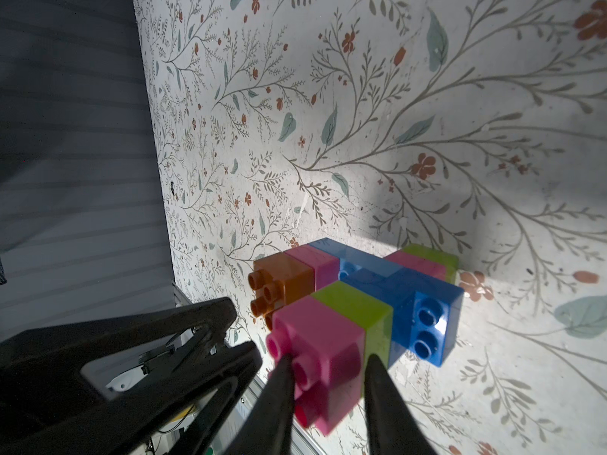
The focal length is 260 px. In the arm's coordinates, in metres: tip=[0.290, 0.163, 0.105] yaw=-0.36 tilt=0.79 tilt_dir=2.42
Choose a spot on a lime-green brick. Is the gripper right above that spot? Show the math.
Lime-green brick: at (355, 305)
Going straight down, the gripper lands at: (335, 368)
Gap right in the image: about -0.005 m (measured parallel to the ground, though from here the point appears right of the landing spot)
Gap up in the image: about 0.015 m
Image right, in the arm's axes = (cos(yaw), sin(yaw)) = (cos(-0.36), sin(-0.36)) = (0.936, -0.352)
Image up, in the arm's axes = (-sin(yaw), cos(yaw)) = (0.352, 0.936)
Move = gap right * image right + gap up * image up = -0.005 * (0.936, -0.352) + 0.015 * (0.352, 0.936) = (0.001, 0.016) m
Target = tip + move = (0.290, 0.163) + (0.001, 0.016) = (0.291, 0.179) m
Length of the move = sqrt(0.001^2 + 0.016^2) = 0.016 m
Lined up (within 0.02 m)? 0.016 < 0.02, so yes
